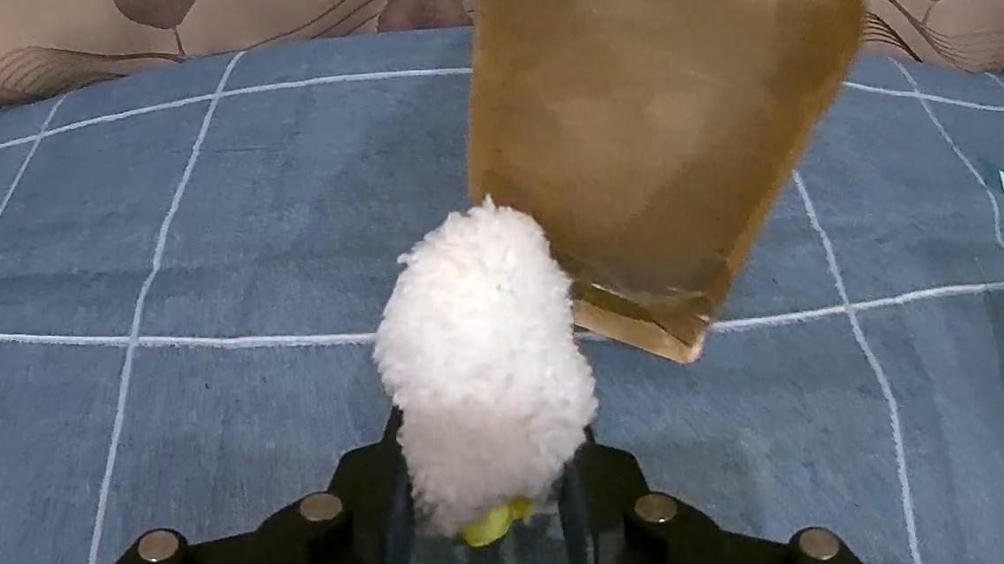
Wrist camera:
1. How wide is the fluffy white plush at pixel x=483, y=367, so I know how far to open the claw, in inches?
About 1.4 inches across.
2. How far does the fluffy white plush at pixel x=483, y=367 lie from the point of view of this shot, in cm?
It's about 9.1 centimeters away.
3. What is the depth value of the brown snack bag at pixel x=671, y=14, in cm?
Maybe 7.8 centimeters.
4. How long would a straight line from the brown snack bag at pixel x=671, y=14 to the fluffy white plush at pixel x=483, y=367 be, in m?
approx 0.066 meters
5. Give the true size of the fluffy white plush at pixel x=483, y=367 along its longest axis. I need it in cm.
It measures roughly 5.2 centimeters.
